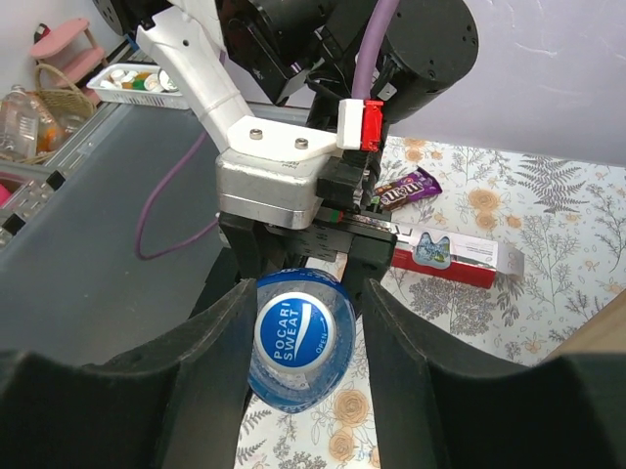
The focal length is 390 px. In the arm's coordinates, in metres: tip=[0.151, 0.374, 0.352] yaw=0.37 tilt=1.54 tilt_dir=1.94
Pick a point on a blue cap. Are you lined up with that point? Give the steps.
Blue cap: pixel (294, 329)
Spot straight below the gripper: (339, 447)
Gap right in the picture ≈ -0.005 m
Gap up in the picture ≈ -0.018 m (as if seen from straight overhead; perspective puts the point's pixel above the landing spot)
Picture right, in the arm's axes = (cos(yaw), sin(yaw)) = (cos(0.37), sin(0.37)) = (0.932, 0.362)
Picture up, in the arm's axes = (-sin(yaw), cos(yaw)) = (-0.362, 0.932)
Move = gap right * picture right + gap up * picture up = -0.005 * (0.932, 0.362) + (-0.018) * (-0.362, 0.932) = (0.002, -0.019) m
New position = tip + move = (0.151, 0.374) + (0.002, -0.019) = (0.153, 0.355) m
Distance to move = sqrt(0.002^2 + (-0.019)^2) = 0.019 m
Lined up (within 0.02 m)? 0.019 < 0.02, so yes
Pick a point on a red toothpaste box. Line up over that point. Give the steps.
Red toothpaste box: pixel (453, 256)
Spot straight below the gripper: (339, 447)
Gap right in the picture ≈ 0.153 m
Gap up in the picture ≈ 0.207 m
Picture right, in the arm's axes = (cos(yaw), sin(yaw)) = (cos(0.37), sin(0.37)) = (0.932, 0.362)
Picture up, in the arm's axes = (-sin(yaw), cos(yaw)) = (-0.362, 0.932)
Move = gap right * picture right + gap up * picture up = 0.153 * (0.932, 0.362) + 0.207 * (-0.362, 0.932) = (0.068, 0.248) m
New position = tip + move = (0.151, 0.374) + (0.068, 0.248) = (0.219, 0.622) m
Distance to move = sqrt(0.068^2 + 0.248^2) = 0.257 m
Lined up before moving (within 0.02 m)? 0.257 >= 0.02, so no
